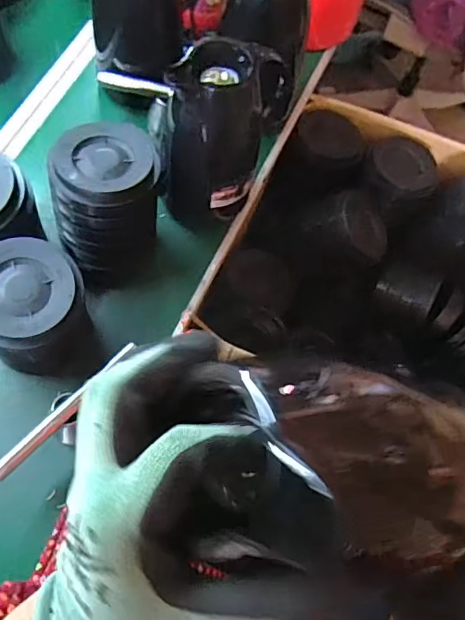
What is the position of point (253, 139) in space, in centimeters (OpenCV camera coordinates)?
(2.2, -20.3, 64.0)

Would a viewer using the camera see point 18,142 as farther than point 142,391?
Yes

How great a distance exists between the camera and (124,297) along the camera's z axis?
2.164 feet

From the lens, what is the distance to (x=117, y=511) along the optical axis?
0.17 metres

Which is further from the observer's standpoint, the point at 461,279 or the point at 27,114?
the point at 461,279

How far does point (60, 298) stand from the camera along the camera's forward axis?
50.0 centimetres

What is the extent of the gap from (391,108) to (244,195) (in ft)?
4.54

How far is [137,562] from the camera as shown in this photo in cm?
17.2

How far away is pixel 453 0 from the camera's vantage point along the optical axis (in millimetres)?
1312

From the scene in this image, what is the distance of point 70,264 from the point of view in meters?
0.51

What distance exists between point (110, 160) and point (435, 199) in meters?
0.55

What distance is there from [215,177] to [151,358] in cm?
47.3

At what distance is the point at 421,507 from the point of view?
301mm

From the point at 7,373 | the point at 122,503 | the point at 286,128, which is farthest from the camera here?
the point at 286,128

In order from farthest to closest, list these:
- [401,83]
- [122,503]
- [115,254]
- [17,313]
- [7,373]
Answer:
[401,83], [115,254], [7,373], [17,313], [122,503]

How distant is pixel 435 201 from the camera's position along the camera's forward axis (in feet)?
2.85

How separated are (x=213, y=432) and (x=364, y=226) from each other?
70.7 centimetres

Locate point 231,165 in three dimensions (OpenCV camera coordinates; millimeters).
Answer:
(-5, -173, 633)

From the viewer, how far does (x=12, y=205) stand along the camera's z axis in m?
0.54

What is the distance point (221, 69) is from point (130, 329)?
1.053 feet

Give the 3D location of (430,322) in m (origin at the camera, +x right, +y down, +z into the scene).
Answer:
(0.327, 0.028, 0.862)

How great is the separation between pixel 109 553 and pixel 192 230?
0.58 meters

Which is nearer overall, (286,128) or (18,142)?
(18,142)
